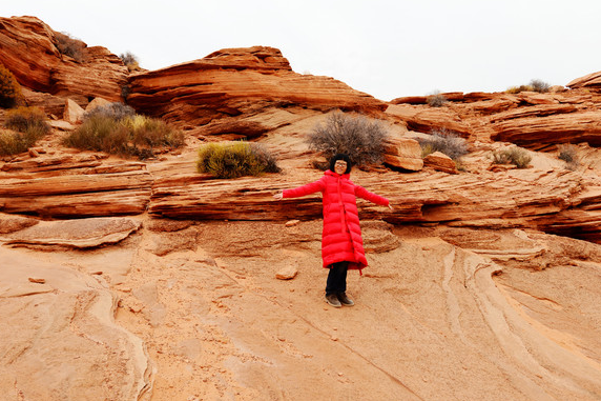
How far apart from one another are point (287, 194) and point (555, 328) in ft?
13.7

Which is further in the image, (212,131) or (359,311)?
(212,131)

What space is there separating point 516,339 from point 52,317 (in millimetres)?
5191

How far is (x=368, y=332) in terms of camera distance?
13.1ft

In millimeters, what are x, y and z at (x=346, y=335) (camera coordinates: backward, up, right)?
(-3902, -1571, 551)

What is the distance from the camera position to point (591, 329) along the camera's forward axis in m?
4.41

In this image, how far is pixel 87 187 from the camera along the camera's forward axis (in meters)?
7.20

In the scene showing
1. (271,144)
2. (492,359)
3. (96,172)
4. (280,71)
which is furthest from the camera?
(280,71)

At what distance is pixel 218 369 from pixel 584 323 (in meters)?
5.07

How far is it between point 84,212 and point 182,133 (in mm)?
5478

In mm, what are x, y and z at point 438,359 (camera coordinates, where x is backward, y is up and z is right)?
(-3501, -1703, 1497)

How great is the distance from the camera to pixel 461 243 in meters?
6.43

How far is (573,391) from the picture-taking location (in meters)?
3.13

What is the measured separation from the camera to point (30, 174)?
7.64m

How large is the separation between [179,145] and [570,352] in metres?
10.5

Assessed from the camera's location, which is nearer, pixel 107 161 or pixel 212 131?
pixel 107 161

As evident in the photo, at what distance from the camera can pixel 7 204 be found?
700 centimetres

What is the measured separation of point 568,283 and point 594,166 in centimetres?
1015

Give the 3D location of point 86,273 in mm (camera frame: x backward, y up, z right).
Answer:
(-4927, -1001, -2938)

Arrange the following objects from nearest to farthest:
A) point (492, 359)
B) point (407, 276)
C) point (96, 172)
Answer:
point (492, 359)
point (407, 276)
point (96, 172)

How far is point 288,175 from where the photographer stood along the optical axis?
305 inches

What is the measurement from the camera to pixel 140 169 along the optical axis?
25.6ft

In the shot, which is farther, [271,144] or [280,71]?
[280,71]
